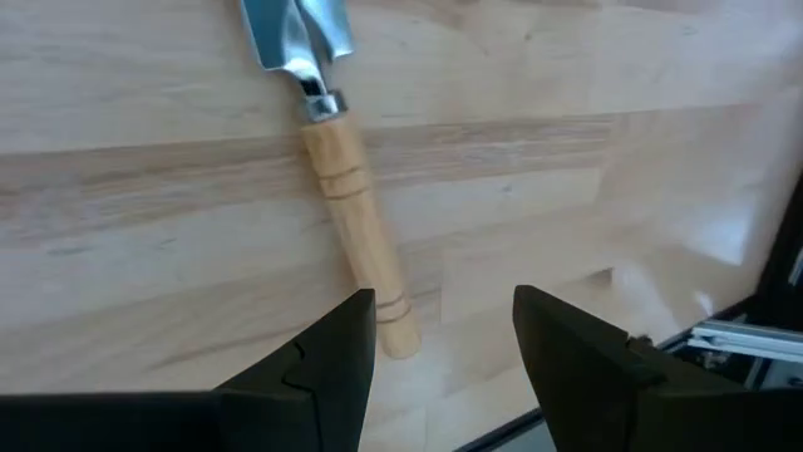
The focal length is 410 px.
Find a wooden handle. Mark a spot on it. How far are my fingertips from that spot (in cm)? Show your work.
Where the fingertips would meet: at (442, 301), depth ≈ 11.0 cm
Wooden handle: at (333, 139), depth ≈ 12.1 cm
Ahead = object depth − fingertip depth = 12.1 − 11.0 = 1.1 cm
Right of the fingertips ≈ -3.2 cm
Down from the fingertips ≈ -4.6 cm
Distance = √(ahead² + right² + down²) = √(1.1² + (-3.2)² + (-4.6)²) = 5.7 cm
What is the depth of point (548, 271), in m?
0.216
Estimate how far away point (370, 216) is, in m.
0.133
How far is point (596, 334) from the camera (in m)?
0.076
